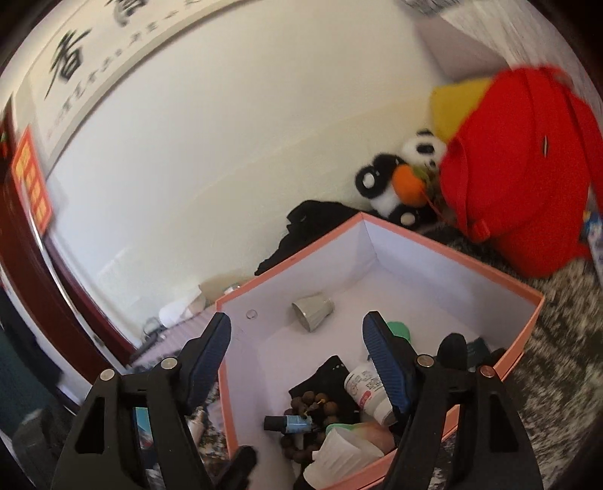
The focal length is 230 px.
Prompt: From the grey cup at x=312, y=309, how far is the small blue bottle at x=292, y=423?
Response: Best guess: 0.200 m.

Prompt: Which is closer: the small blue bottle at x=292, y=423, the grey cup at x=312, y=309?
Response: The small blue bottle is closer to the camera.

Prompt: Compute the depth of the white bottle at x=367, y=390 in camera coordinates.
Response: I'd say 0.218 m.

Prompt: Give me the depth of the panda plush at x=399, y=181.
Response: Around 0.466 m.

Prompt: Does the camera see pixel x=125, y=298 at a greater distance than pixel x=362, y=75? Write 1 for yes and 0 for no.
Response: 1

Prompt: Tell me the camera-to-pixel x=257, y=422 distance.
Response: That's 0.225 m.

